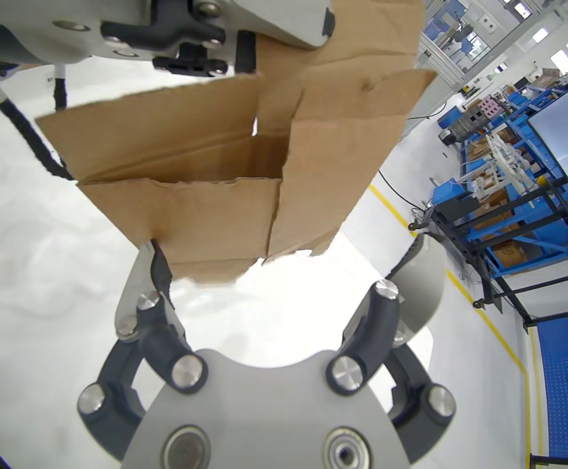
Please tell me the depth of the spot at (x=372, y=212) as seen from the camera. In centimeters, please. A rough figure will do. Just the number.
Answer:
175
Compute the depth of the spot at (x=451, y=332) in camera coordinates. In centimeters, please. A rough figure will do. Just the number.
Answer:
154
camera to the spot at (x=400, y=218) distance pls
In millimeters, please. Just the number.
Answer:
1923
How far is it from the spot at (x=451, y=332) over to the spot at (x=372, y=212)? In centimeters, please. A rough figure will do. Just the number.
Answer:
110
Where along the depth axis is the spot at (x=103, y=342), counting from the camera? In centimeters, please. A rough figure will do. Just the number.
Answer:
25
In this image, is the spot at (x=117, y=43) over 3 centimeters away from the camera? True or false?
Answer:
true
